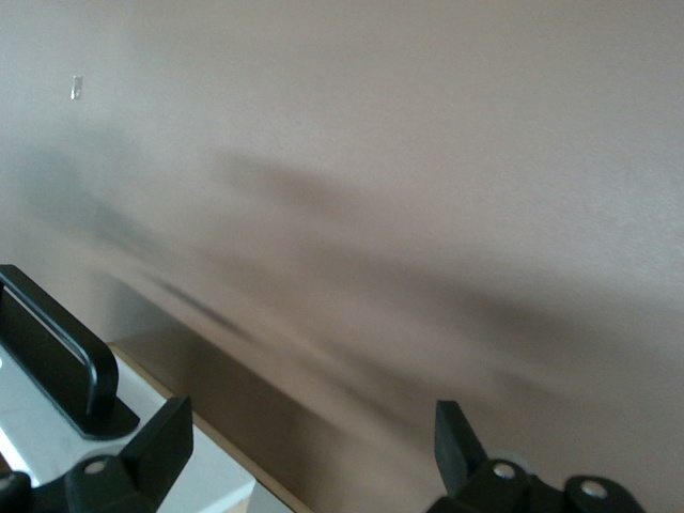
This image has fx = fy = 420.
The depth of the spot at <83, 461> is 0.106 meters.
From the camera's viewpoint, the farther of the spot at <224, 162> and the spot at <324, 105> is the spot at <224, 162>.
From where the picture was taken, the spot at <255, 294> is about 0.365 meters away.
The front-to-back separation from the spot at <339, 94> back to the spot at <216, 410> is 0.068 meters.
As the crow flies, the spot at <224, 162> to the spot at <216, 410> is 0.234 meters.
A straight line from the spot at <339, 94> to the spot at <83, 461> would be 0.287 meters long.
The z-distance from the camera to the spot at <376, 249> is 0.303 meters.
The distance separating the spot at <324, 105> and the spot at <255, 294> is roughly 0.169 meters.
